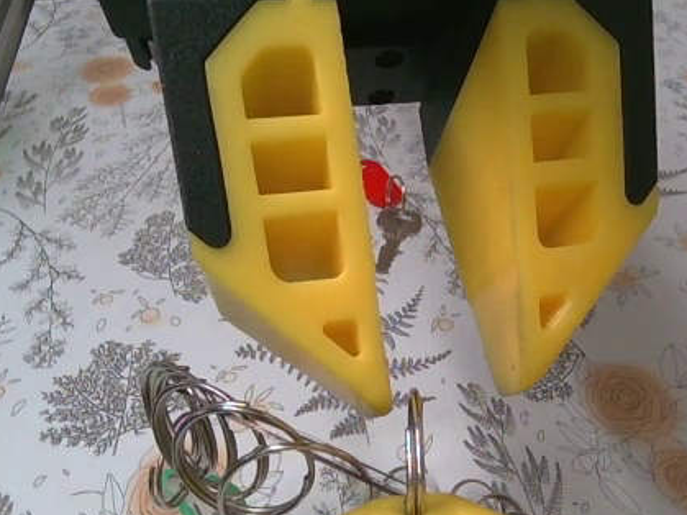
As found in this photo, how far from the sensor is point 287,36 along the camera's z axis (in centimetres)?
9.5

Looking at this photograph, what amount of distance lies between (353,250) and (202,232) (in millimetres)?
22

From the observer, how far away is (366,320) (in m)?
0.096

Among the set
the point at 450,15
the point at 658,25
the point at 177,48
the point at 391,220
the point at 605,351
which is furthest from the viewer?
the point at 658,25

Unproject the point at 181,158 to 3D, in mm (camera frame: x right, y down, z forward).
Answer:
(-22, -14, 93)

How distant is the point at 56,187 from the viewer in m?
0.398

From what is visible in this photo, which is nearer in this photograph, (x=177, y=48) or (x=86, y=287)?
(x=177, y=48)

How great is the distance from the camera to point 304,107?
0.105m

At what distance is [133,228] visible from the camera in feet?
1.211

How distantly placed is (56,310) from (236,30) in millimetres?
269

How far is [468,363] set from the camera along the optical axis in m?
0.294

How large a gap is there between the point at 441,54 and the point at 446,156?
0.83 inches

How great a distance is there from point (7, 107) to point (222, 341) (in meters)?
0.273

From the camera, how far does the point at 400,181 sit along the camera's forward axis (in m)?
0.394

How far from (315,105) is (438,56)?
4.9 cm

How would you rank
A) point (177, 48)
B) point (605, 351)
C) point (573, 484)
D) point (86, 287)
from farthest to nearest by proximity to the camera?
point (86, 287) → point (605, 351) → point (573, 484) → point (177, 48)

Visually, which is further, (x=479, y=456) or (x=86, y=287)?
(x=86, y=287)

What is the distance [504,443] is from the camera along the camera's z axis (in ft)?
0.861

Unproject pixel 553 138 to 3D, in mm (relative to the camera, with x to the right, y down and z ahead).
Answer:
(35, -20, 104)

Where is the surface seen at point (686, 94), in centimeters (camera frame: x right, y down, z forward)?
(26.5, -12.7, 47.5)

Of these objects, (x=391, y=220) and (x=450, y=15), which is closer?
(x=450, y=15)

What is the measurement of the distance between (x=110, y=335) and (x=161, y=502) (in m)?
0.094

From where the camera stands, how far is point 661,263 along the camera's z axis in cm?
33.9
